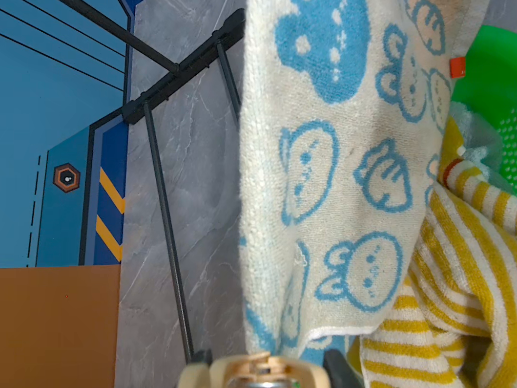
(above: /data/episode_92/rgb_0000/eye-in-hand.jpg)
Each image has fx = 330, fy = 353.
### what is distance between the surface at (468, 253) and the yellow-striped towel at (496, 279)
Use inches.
1

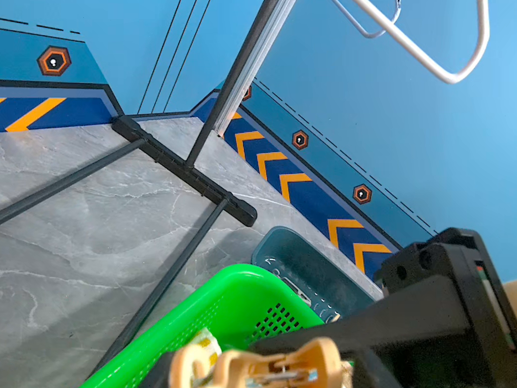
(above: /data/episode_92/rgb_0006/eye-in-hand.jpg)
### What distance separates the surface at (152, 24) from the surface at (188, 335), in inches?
19

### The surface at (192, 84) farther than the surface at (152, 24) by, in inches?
8

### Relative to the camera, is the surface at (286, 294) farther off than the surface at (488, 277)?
yep

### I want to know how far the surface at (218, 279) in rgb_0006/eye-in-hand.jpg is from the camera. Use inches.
14

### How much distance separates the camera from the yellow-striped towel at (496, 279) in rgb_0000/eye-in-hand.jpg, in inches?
8

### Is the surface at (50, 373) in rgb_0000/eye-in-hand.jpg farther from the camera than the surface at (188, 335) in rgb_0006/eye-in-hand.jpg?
yep

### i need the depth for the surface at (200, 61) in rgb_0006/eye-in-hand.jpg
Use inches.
29

